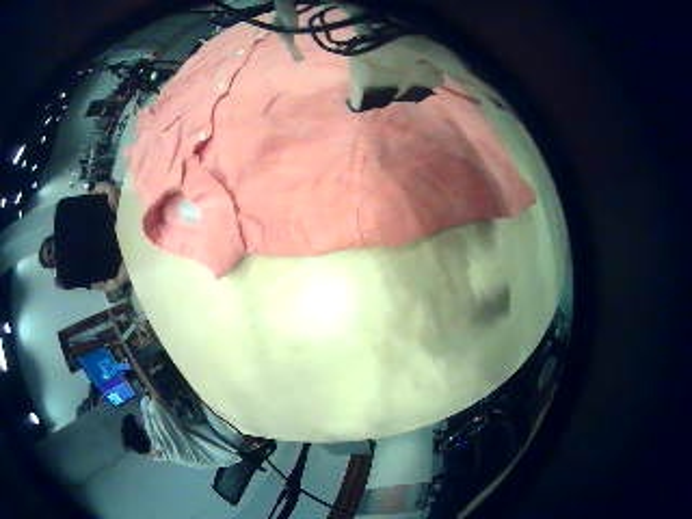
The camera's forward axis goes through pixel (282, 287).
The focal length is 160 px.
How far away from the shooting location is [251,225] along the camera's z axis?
131 millimetres

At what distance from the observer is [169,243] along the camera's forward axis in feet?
0.649

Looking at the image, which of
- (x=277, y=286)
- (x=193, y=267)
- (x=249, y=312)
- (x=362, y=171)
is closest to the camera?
(x=362, y=171)

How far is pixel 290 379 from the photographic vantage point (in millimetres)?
179

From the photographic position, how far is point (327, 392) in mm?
160

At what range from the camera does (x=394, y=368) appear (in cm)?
11.9

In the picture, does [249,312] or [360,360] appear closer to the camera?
[360,360]

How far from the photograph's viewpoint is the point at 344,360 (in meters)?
0.139

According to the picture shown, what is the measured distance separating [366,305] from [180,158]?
26.6 cm

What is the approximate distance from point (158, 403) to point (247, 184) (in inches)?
45.98

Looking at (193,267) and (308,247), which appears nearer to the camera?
(308,247)

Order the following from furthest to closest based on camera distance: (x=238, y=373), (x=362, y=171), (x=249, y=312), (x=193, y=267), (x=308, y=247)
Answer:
(x=238, y=373)
(x=193, y=267)
(x=249, y=312)
(x=308, y=247)
(x=362, y=171)

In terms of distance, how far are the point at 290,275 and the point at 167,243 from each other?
19.2 centimetres

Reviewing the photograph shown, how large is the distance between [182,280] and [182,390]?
83.05 inches

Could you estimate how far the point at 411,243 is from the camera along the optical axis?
0.090 m

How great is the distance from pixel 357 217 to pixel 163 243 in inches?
9.84

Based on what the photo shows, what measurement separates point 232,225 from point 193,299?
0.138m

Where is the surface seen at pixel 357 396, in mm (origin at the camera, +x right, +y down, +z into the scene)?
(82, 119, 145)

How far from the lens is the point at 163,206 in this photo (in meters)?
0.184

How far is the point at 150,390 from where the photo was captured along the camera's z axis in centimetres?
70.2

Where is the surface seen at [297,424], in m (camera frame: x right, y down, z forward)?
(0.023, 0.219, 0.208)

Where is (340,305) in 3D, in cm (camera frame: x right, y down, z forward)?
(4.7, 1.5, 12.7)

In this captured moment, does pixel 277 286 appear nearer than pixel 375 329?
No
